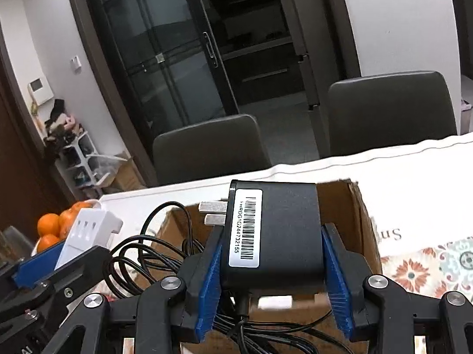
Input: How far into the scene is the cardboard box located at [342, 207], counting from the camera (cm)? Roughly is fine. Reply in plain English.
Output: The cardboard box located at [342, 207] is at a depth of 30 centimetres.
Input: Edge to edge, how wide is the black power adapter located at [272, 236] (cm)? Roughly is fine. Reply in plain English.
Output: To fit around the black power adapter located at [272, 236], the fingers should spread 4 centimetres.
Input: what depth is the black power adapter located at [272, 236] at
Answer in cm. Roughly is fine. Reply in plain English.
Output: From the lens, the black power adapter located at [272, 236] is about 11 centimetres away.
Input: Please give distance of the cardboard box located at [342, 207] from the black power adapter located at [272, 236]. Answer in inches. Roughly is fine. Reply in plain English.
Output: The 3D distance between the cardboard box located at [342, 207] and the black power adapter located at [272, 236] comes to 8 inches.
